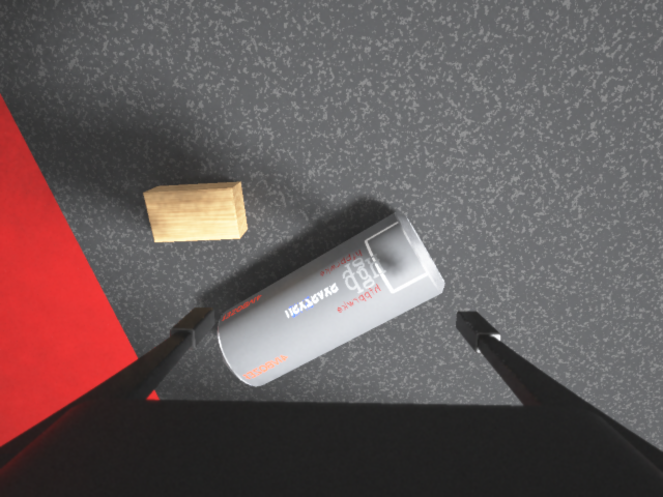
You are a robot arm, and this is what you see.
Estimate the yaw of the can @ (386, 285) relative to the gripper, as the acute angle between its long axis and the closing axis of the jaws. 33°
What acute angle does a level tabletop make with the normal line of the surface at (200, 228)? 90°
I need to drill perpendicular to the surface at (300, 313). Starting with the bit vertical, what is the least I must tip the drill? 27°
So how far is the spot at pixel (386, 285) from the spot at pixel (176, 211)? 129 mm
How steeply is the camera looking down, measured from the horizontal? 69°
